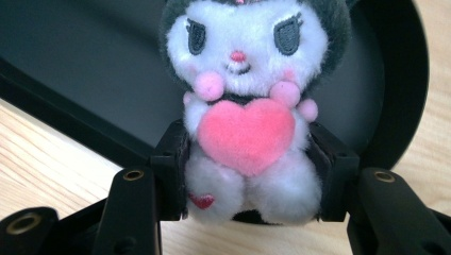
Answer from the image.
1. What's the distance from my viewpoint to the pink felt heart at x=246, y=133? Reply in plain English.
6.3 centimeters.
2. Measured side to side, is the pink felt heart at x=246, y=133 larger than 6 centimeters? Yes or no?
No
